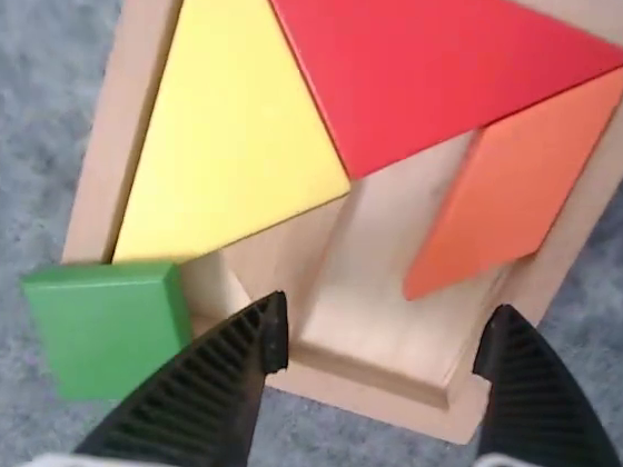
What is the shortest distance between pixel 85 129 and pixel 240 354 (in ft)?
0.23

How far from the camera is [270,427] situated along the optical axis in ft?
0.50

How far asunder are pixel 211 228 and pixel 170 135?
24mm

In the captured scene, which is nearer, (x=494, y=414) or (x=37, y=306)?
(x=494, y=414)

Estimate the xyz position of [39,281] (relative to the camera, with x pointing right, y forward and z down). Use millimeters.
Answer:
(-64, 120, 11)

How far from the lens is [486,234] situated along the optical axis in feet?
0.41

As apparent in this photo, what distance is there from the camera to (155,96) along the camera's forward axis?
4.60 inches

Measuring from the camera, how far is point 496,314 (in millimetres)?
112

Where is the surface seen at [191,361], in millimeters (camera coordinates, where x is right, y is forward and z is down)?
(-23, 99, 25)

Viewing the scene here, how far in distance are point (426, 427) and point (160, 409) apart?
0.08 m

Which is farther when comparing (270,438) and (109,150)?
(270,438)

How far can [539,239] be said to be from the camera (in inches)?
4.88

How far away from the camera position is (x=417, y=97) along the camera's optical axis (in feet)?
0.38

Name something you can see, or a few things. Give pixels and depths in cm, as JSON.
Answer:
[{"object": "green square", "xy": [107, 324], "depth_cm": 12.2}, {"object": "orange parallelogram", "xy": [506, 191], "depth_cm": 12.0}, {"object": "square wooden tray", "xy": [104, 176], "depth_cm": 12.1}, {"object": "yellow triangle", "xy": [229, 130], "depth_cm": 11.8}, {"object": "red triangle", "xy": [428, 53], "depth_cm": 11.1}]

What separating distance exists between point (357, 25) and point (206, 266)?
0.07 m

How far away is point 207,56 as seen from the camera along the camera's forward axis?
0.370 feet

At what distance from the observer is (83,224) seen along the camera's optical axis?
12.5 cm

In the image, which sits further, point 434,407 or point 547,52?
point 434,407
